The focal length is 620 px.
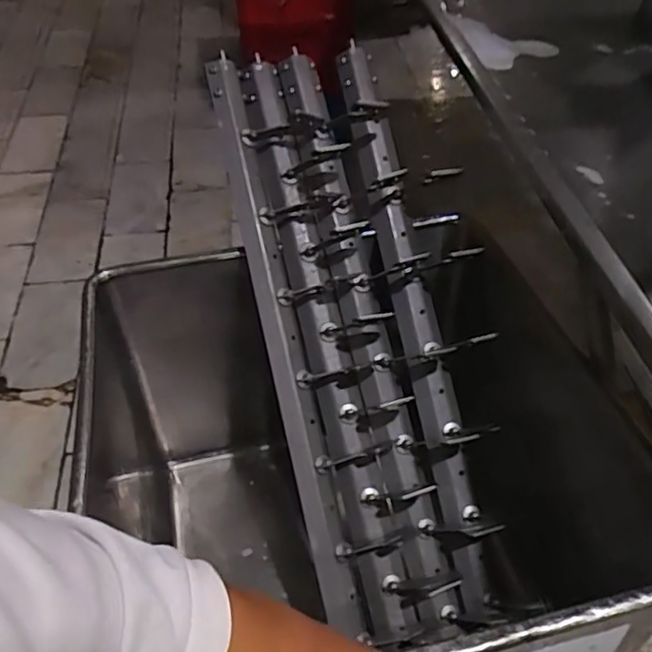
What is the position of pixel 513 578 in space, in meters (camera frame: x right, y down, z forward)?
(0.274, 0.369, 0.909)

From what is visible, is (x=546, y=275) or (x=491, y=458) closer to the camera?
(x=491, y=458)

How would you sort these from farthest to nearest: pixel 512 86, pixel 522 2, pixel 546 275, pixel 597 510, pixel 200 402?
pixel 546 275 → pixel 522 2 → pixel 200 402 → pixel 512 86 → pixel 597 510

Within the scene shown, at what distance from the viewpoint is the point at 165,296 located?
98.4 cm

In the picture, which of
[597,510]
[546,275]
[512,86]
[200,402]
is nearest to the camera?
[597,510]

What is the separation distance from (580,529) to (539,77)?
0.715 m

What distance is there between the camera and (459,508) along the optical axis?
0.937 m

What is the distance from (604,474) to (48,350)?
1.271 meters

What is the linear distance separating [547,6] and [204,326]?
3.380 feet

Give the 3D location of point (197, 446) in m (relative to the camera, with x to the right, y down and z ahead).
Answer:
(-0.254, 0.237, 1.227)

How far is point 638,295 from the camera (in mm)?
658

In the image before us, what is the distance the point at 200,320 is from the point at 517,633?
26.80 inches

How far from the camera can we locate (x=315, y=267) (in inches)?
37.68

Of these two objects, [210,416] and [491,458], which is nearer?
[491,458]

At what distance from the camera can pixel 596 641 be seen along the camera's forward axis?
637 millimetres

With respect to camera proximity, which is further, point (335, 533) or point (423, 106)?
point (423, 106)

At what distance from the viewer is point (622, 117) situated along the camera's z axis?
39.14 inches

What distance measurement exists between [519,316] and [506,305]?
0.085 ft

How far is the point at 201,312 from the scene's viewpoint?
3.369ft

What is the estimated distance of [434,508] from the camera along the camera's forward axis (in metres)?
0.950

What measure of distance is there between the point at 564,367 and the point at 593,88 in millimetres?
482

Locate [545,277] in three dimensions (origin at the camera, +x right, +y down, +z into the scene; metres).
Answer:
(0.719, -0.161, 2.039)

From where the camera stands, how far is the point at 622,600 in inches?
22.57
